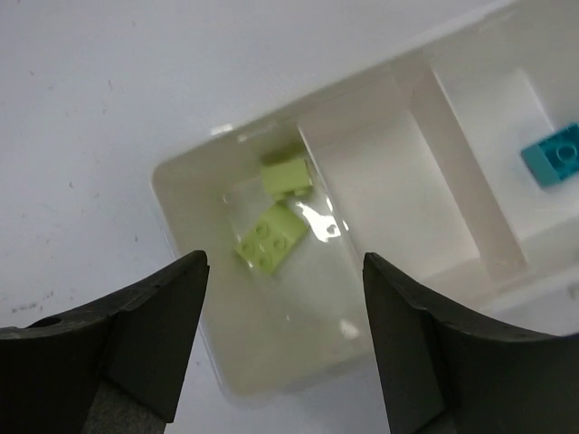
1. What is the direct line distance between the spot at x=327, y=125 and the tray at x=172, y=212? Use a full sentence.
The real-world distance between the spot at x=327, y=125 and the tray at x=172, y=212 is approximately 11 cm.
2. For the log: distance between the spot at x=336, y=382 and the spot at x=268, y=25? Use a full sentence.
Measured in 3D, the distance from the spot at x=336, y=382 to the spot at x=268, y=25 is 29 cm.
3. Camera-to-spot at x=327, y=125 range? Use a full sentence.
Relative to the camera, the spot at x=327, y=125 sits at a depth of 23 cm.
4. Of the spot at x=336, y=382 and the tray at x=172, y=212, which is a longer way from the camera? Use a full sentence.
Of the spot at x=336, y=382 and the tray at x=172, y=212, the more remote from the camera is the spot at x=336, y=382.
5. Of the teal lego at x=554, y=155 and the spot at x=123, y=286, which is a longer way from the camera? Use a full sentence.
Of the pair the teal lego at x=554, y=155 and the spot at x=123, y=286, the one farther out is the spot at x=123, y=286.
6. If I'm looking through this camera, how far away is the spot at x=47, y=50? Use a full sentence.
From where the picture was taken, the spot at x=47, y=50 is about 31 cm away.
7. The teal lego at x=554, y=155 is how far from the spot at x=431, y=270? Use a full sentence.
The distance of the spot at x=431, y=270 from the teal lego at x=554, y=155 is about 11 cm.
8. Please give distance of the spot at x=47, y=50 from the spot at x=341, y=109. Use a full sentence.
The estimated distance from the spot at x=341, y=109 to the spot at x=47, y=50 is 28 cm.
